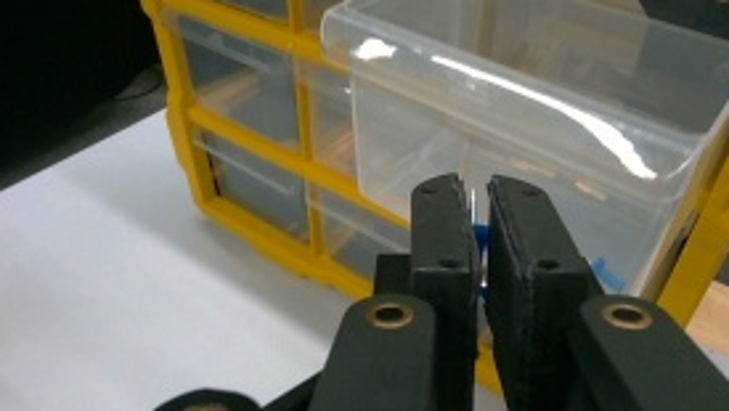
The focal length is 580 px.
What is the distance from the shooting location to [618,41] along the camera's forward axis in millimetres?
194

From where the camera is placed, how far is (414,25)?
21.8cm

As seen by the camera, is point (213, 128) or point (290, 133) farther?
point (213, 128)

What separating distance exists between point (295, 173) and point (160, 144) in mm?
279

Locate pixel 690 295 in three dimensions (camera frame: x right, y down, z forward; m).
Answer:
(0.155, 0.043, 0.260)

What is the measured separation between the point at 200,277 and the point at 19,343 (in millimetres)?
130

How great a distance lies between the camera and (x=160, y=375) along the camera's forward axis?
423 millimetres

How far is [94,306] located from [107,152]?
0.211m

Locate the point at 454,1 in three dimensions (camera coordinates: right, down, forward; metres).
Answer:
(0.037, -0.083, 0.230)

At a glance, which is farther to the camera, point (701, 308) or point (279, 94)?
point (701, 308)

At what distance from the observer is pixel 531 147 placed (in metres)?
0.148

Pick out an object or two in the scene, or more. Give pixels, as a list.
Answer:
- clear drawer (555, 94)

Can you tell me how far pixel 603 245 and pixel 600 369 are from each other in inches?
4.87

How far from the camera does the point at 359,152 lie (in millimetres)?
220

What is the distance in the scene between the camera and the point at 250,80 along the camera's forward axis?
1.317 ft

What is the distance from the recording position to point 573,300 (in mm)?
76

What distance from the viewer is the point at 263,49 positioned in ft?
1.202

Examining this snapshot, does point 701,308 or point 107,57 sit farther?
point 107,57
